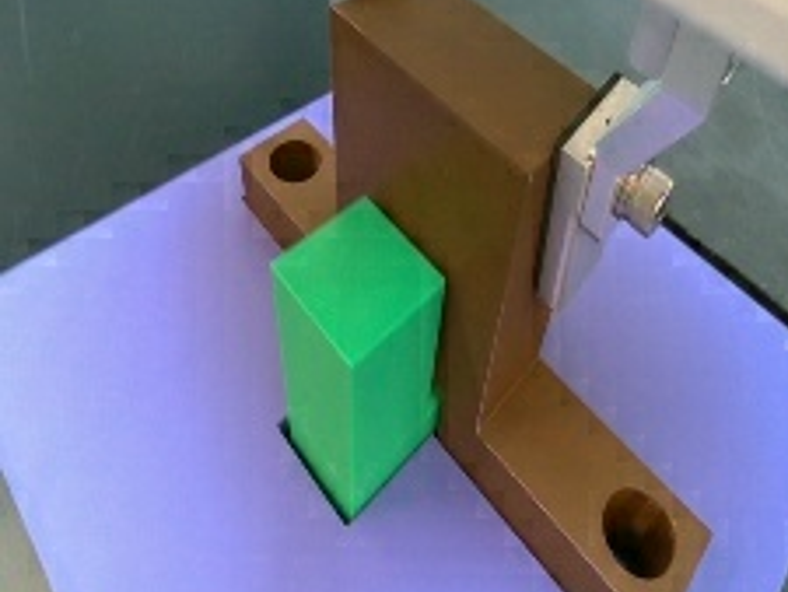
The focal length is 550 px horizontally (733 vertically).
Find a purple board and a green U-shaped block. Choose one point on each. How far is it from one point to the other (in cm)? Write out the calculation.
Purple board: at (204, 583), depth ≈ 14.1 cm
Green U-shaped block: at (358, 310), depth ≈ 12.6 cm
Difference across the image ≈ 6.8 cm
Depth difference = 14.1 − 12.6 = 1.5 cm
Total distance = √(difference across the image² + depth difference²) = √(6.8² + 1.5²) = 7.0 cm
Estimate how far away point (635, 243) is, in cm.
23.0
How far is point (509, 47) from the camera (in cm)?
12.6
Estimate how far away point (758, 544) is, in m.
0.165
